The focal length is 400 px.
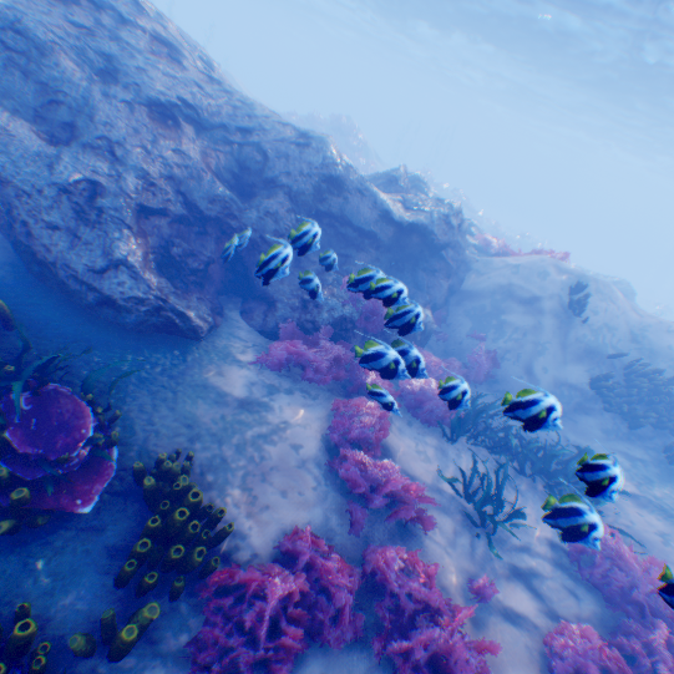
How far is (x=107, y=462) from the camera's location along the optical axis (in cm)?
468

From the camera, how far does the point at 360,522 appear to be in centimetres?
553

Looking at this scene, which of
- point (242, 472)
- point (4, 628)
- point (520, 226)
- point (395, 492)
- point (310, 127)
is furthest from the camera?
point (520, 226)

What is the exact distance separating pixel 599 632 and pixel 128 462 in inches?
281

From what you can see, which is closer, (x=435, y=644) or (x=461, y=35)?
(x=435, y=644)

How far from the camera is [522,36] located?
1006 inches

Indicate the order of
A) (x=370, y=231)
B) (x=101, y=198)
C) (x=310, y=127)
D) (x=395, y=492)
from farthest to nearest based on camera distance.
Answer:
(x=310, y=127) > (x=370, y=231) > (x=101, y=198) > (x=395, y=492)

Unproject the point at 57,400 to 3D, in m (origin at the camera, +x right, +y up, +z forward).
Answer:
(-3.06, -0.71, 4.56)

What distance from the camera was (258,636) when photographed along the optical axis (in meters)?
4.03

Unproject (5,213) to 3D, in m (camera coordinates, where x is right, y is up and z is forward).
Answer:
(-5.03, 1.87, 6.46)

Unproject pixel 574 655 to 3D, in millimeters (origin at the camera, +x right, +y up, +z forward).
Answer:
(3144, -4211, 4937)

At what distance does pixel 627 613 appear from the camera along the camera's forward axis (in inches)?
226

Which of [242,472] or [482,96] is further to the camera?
[482,96]

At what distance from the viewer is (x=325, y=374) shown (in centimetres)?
710

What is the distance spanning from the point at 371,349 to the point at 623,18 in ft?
75.6

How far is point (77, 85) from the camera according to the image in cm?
719

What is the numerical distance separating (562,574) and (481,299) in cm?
794

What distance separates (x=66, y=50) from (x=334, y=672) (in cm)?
1010

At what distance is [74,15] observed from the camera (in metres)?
7.64

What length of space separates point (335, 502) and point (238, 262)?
17.4 ft

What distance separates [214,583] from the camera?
444 cm

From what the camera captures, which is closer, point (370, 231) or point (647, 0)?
point (370, 231)

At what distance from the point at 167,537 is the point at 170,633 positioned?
929mm
